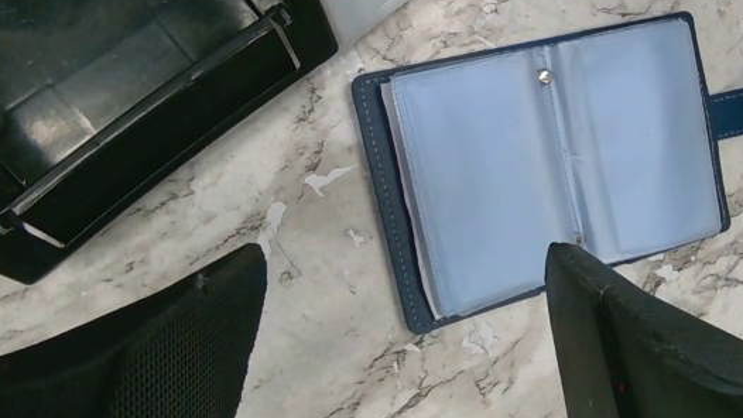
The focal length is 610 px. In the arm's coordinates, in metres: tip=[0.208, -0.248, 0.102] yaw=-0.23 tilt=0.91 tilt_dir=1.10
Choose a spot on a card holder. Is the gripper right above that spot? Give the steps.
Card holder: pixel (560, 130)
Where the gripper would land: (344, 226)
Gap right in the image ≈ 0.088 m
Gap up in the image ≈ 0.039 m
Image right, in the arm's axes = (cos(yaw), sin(yaw)) = (cos(-0.23), sin(-0.23)) = (0.974, -0.228)
Image up, in the arm's axes = (-sin(yaw), cos(yaw)) = (0.228, 0.974)
Move = gap right · image right + gap up · image up = 0.088 · (0.974, -0.228) + 0.039 · (0.228, 0.974) = (0.095, 0.018) m
Target = tip + move = (0.208, -0.248) + (0.095, 0.018) = (0.303, -0.230) m
Distance to move = √(0.095² + 0.018²) = 0.097 m
Lined up (within 0.02 m)? 0.097 ≥ 0.02, so no
